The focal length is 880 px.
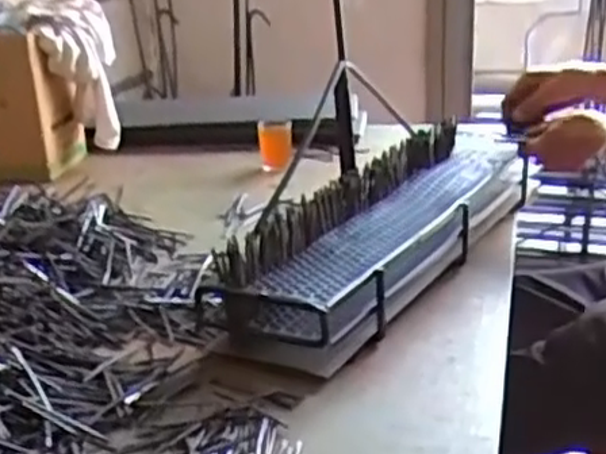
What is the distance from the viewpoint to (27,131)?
1.55 m

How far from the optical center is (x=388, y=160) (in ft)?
3.63

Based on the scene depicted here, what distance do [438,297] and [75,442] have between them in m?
0.43

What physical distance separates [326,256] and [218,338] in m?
0.14

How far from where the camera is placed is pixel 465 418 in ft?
2.44

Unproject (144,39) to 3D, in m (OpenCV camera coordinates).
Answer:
(-0.449, -0.528, 2.539)

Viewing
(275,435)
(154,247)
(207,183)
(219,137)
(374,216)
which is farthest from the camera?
(219,137)

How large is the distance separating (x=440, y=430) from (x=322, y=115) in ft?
2.87

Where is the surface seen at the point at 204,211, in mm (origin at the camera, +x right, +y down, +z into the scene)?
(-150, -23, 1352)

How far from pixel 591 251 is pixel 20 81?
1825 mm

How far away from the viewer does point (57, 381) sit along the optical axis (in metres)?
0.82

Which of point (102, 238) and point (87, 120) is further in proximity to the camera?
point (87, 120)

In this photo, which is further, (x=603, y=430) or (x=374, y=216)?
(x=374, y=216)

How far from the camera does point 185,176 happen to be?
1.51 meters

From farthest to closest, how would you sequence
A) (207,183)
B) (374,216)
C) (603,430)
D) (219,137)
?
(219,137) → (207,183) → (374,216) → (603,430)

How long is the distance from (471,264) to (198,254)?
13.83 inches

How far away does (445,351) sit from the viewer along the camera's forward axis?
0.85m

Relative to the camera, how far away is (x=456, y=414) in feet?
2.47

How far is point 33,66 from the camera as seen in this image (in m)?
1.49

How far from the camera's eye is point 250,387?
31.98 inches

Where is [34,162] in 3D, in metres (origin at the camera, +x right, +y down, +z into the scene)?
(-0.476, -0.113, 1.580)

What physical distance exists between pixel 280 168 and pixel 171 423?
81.9cm

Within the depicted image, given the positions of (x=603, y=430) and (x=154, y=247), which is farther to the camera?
(x=154, y=247)
